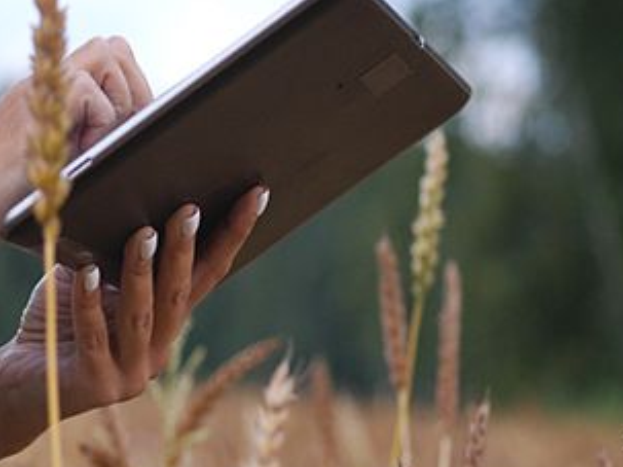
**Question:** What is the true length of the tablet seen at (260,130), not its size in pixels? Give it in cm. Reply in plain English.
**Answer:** The longest side of the tablet seen at (260,130) is approximately 21.7 cm.

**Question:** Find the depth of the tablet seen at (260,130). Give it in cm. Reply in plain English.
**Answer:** The camera's distance to the tablet seen at (260,130) comes out to 72.1 cm.

